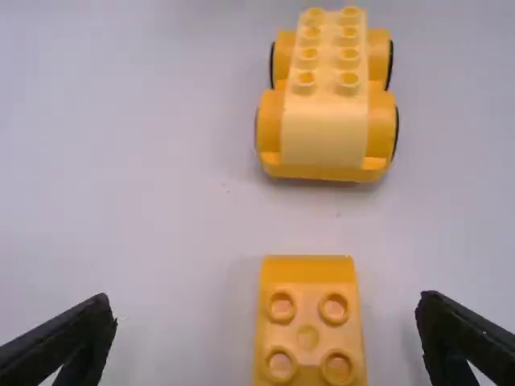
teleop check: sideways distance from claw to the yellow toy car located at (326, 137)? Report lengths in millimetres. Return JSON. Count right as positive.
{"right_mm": 24}
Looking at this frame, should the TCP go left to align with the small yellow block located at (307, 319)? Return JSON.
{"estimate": false}
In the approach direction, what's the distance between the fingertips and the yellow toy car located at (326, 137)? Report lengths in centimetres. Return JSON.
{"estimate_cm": 5.0}
